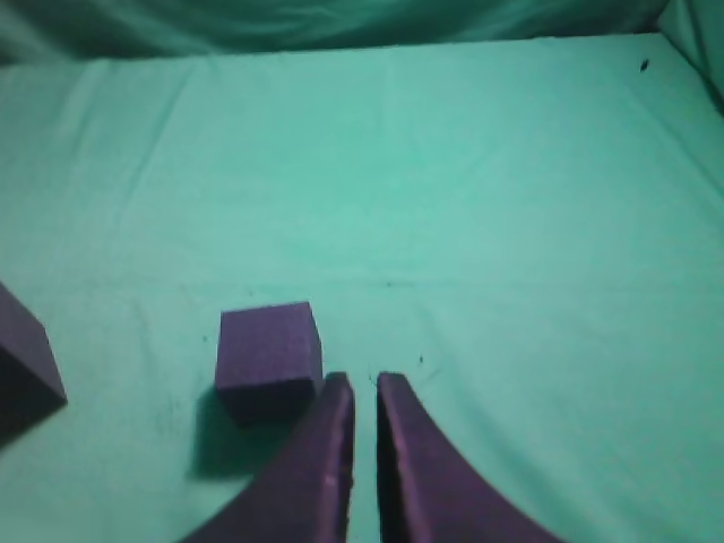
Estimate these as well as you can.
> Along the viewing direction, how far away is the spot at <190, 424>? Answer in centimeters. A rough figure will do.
It's about 36 centimeters away.
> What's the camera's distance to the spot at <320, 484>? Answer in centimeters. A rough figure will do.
7 centimeters or so.
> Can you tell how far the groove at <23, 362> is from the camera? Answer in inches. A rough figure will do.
About 13 inches.
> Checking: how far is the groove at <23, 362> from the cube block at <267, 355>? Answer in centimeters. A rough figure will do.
Straight line: 14 centimeters.
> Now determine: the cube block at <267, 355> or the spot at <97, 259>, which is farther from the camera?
It would be the spot at <97, 259>.
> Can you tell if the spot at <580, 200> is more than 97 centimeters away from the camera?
No
